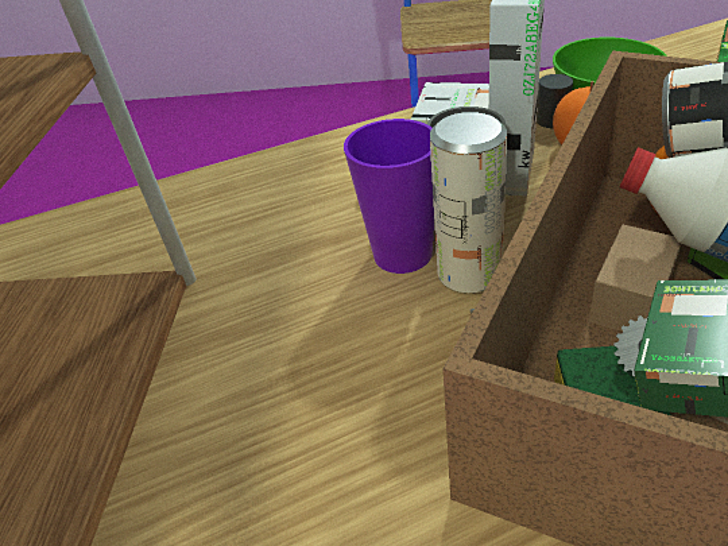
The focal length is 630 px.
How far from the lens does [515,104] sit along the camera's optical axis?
53.4cm

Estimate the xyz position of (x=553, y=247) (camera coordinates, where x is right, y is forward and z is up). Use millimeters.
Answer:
(132, 428, 18)

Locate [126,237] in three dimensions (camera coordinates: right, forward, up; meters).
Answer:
(-0.220, 0.615, 0.032)

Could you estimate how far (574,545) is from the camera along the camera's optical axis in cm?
33.7

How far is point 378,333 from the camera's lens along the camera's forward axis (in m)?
0.48

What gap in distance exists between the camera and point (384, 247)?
511 millimetres

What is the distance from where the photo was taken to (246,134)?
277.4 centimetres

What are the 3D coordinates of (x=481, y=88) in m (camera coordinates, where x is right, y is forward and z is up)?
(0.133, 0.704, 0.206)

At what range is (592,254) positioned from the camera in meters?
0.51

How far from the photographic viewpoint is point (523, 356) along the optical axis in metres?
0.42

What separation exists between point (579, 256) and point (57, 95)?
38.7 centimetres

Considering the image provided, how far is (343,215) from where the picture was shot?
1.977 ft

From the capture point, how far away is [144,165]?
0.48 meters

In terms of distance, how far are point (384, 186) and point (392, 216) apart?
0.094 feet
